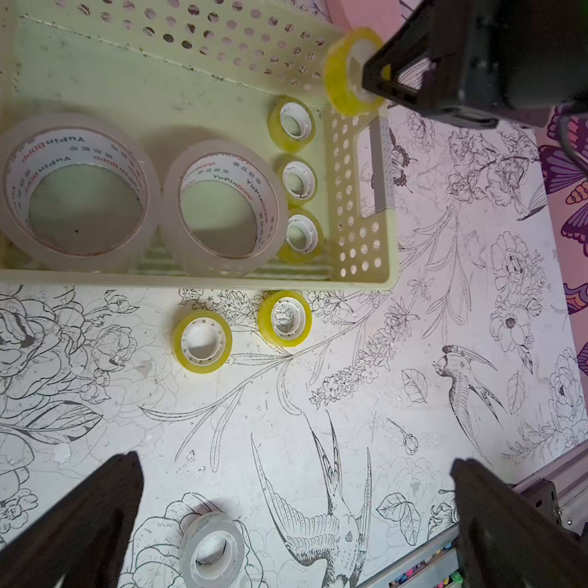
Q1. Is the small colourless roll located at (x=212, y=552) positioned to the left or right of the gripper in this frame?
A1. left

Q2. Say whether I should move up or down, in my camera's view, to point at the small colourless roll located at (x=212, y=552).
A2. down

Q3. How far away along the pointing direction is the small colourless roll located at (x=212, y=552) from the gripper fingertips, in inches?
A3. about 3.2 in

